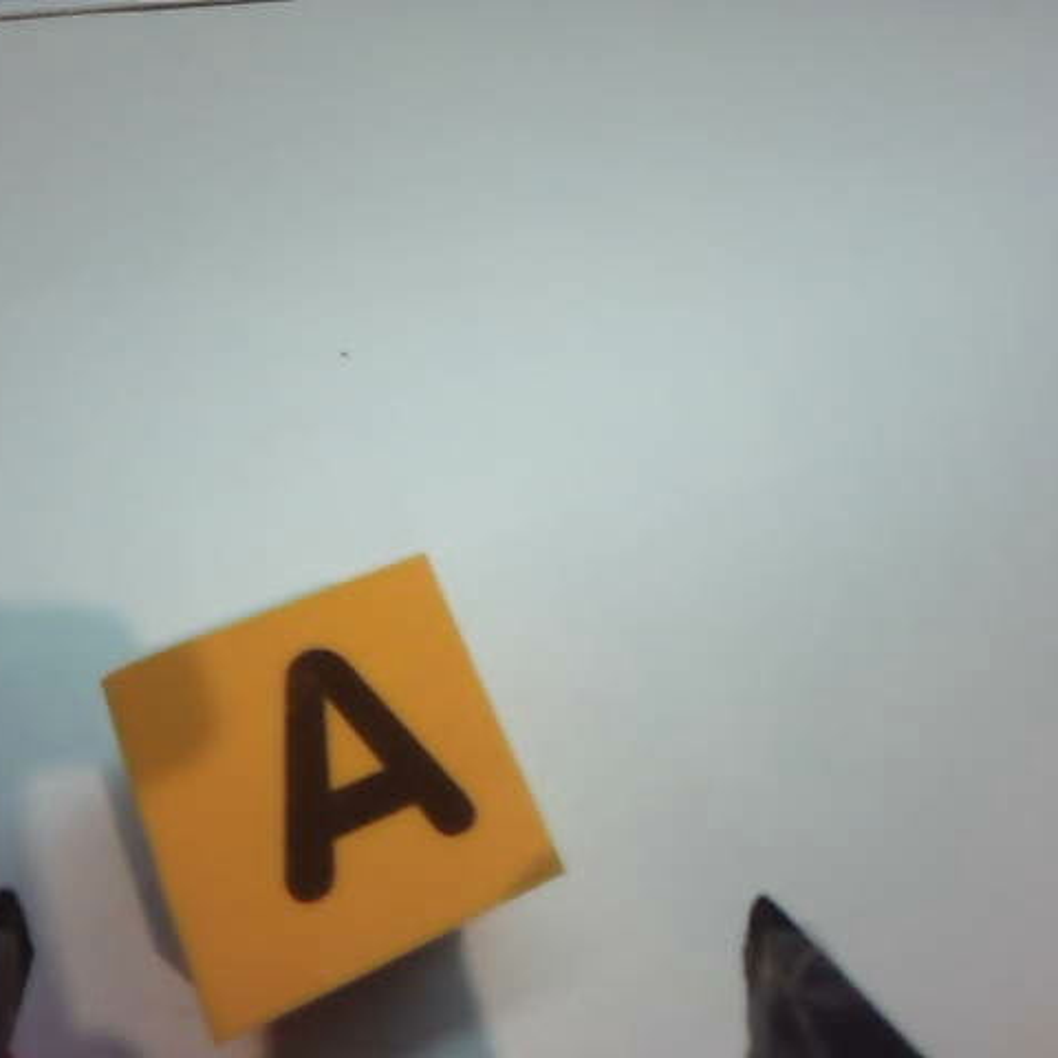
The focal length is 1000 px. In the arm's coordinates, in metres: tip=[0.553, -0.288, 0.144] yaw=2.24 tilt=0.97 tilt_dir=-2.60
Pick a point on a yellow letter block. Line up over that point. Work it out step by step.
Yellow letter block: at (331, 792)
Where the gripper would land: (351, 954)
Offset right in the image ≈ -0.004 m
Offset up in the image ≈ 0.020 m
Image right, in the arm's axes = (cos(yaw), sin(yaw)) = (cos(2.24), sin(2.24)) = (-0.620, 0.784)
Image up, in the arm's axes = (-sin(yaw), cos(yaw)) = (-0.784, -0.620)
Move = offset right × image right + offset up × image up = -0.004 × (-0.620, 0.784) + 0.020 × (-0.784, -0.620) = (-0.013, -0.016) m
Goal = tip + move = (0.553, -0.288) + (-0.013, -0.016) = (0.540, -0.304) m
Distance to move = √((-0.013)² + (-0.016)²) = 0.021 m
Lined up already (within 0.02 m)? 0.021 ≥ 0.02, so no
